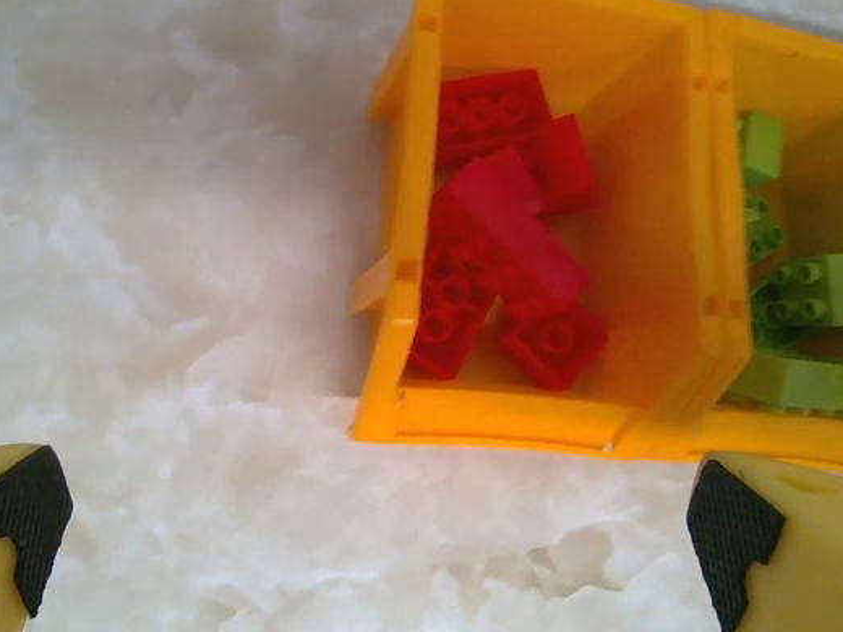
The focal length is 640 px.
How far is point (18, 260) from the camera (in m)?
0.249
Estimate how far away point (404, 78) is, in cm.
24.4
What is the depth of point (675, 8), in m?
0.253
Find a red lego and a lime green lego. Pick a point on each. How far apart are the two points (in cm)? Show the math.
Red lego: pixel (555, 347), depth ≈ 26.6 cm
Lime green lego: pixel (761, 133), depth ≈ 30.6 cm
Difference in the image plane ≈ 14.8 cm
Depth difference = 30.6 - 26.6 = 4.0 cm
Distance = √(difference in the image plane² + depth difference²) = √(14.8² + 4.0²) = 15.3 cm
